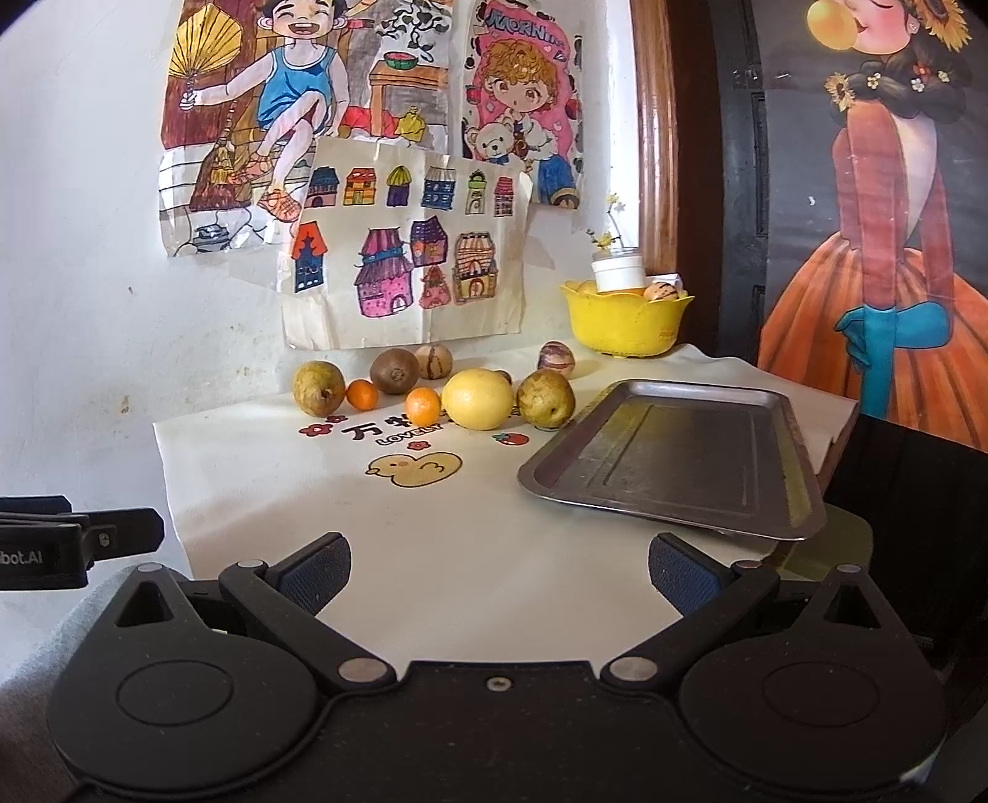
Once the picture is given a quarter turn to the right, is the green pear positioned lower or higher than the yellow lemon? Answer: Higher
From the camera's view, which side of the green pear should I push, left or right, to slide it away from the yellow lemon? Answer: Right
